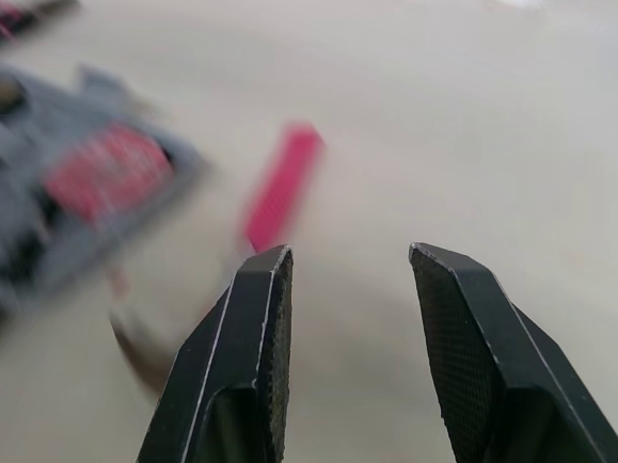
What's the distance from my viewpoint to pixel <29, 255> (centimeters)? No need to be exact. Write numbers in words. Answer: nineteen centimetres
What's the distance from my viewpoint to pixel <219, 331> (centimeters)? No need to be exact. Write numbers in words. Answer: six centimetres
What's the distance from my viewpoint to pixel <142, 159> (centimeters)? No need to be exact. Write numbers in words. Answer: twenty-three centimetres
What's the distance from my viewpoint to pixel <274, 253> (centimeters)? No need to be exact. Write numbers in words. Answer: nine centimetres
What's the distance from my viewpoint to pixel <281, 253> (centimeters)? No need to be exact. Write numbers in words. Answer: eight centimetres
What's the distance from my viewpoint to pixel <444, 277> (centimeters)? No need to be exact. Write numbers in words. Answer: eight centimetres
what is distance of pixel <279, 188> to the camera
Give it in centimeters. No need to be exact. Write numbers in words. Answer: twenty-three centimetres
